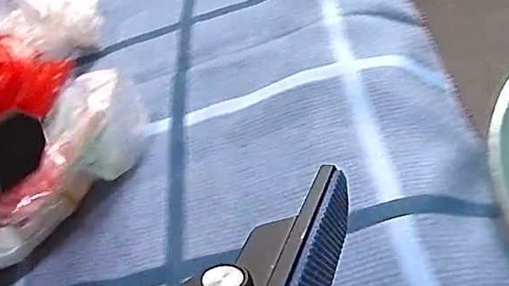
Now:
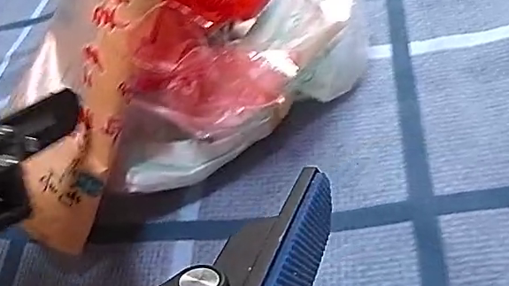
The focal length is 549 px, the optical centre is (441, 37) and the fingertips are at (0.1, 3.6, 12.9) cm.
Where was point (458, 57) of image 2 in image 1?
[224, 123]
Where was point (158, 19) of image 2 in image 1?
out of view
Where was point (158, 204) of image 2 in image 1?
out of view
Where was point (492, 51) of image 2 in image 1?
[251, 114]
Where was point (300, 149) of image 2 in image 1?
[95, 224]
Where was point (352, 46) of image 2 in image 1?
[125, 128]
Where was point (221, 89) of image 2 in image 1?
[21, 181]
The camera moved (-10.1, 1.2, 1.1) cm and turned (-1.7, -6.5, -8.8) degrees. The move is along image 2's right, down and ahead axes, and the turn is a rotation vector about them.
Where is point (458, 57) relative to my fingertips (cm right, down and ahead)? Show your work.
In image 1: (224, 123)
Lens distortion: too large to triangulate
Depth ≈ 28.3 cm
Right of the camera = (x - centre x) · depth / focal length = (458 - 441) · 28.3 / 549 = 0.9 cm
Down from the camera = (y - centre y) · depth / focal length = (57 - 37) · 28.3 / 549 = 1.0 cm
Offset = (right, down, depth) - fingertips = (0.9, 1.0, 28.3) - (0.1, 3.6, 12.9) = (0.8, -2.6, 15.4) cm
Would closing now pinch that exact spot? no
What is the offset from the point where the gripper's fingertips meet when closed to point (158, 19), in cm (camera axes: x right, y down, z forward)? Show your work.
In image 1: out of view, so can't triangulate
Depth ≈ 20.4 cm
Right of the camera ≈ -11.7 cm
Down from the camera ≈ -0.7 cm
Offset = (right, down, depth) - fingertips = (-11.7, -0.7, 20.4) - (0.1, 3.6, 12.9) = (-11.8, -4.3, 7.5) cm
Would closing now pinch that exact spot? no
